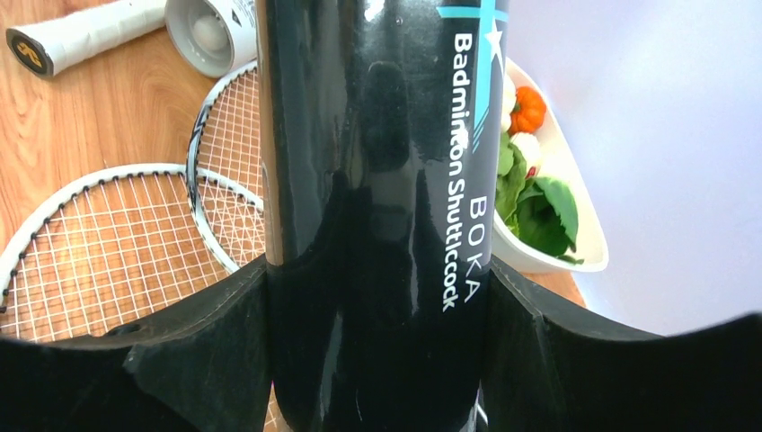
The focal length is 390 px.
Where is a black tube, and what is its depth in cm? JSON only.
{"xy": [382, 67], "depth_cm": 7.7}
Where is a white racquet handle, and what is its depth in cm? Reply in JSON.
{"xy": [51, 44], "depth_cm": 23.6}
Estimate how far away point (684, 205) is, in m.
0.53
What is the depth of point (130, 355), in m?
0.06
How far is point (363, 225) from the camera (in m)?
0.09
